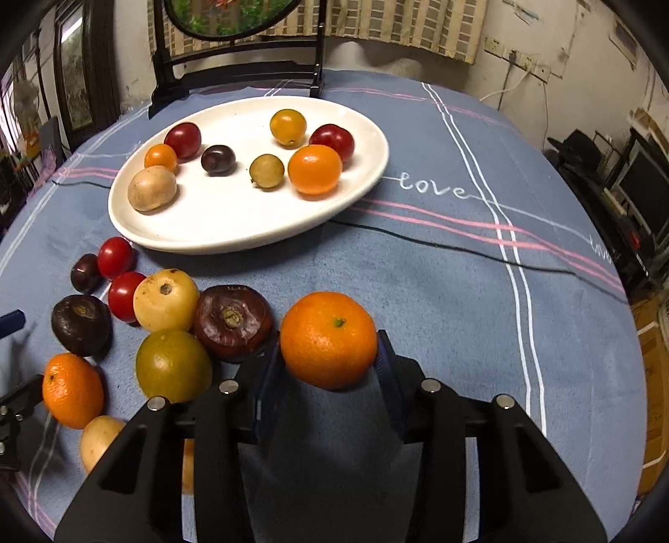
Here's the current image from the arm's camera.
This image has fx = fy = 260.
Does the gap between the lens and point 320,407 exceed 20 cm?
No
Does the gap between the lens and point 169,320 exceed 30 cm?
No
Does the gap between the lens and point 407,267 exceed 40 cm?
No
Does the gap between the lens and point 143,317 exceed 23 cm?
No
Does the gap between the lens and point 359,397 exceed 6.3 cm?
Yes
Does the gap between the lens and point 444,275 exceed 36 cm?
No
